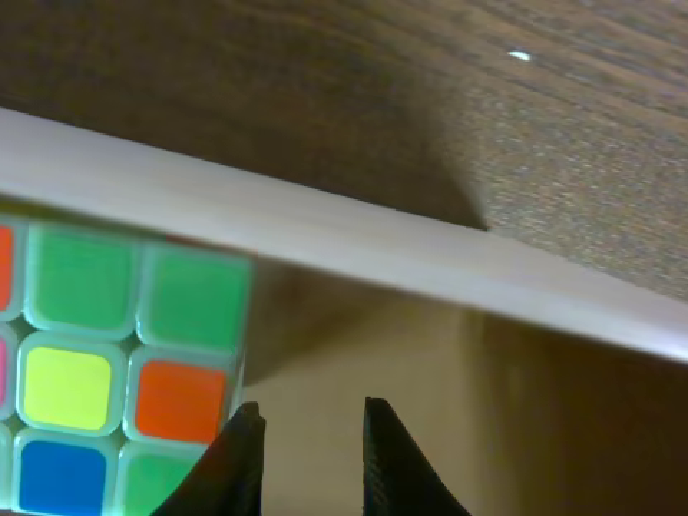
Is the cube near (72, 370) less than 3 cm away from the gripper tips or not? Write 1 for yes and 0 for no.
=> 0
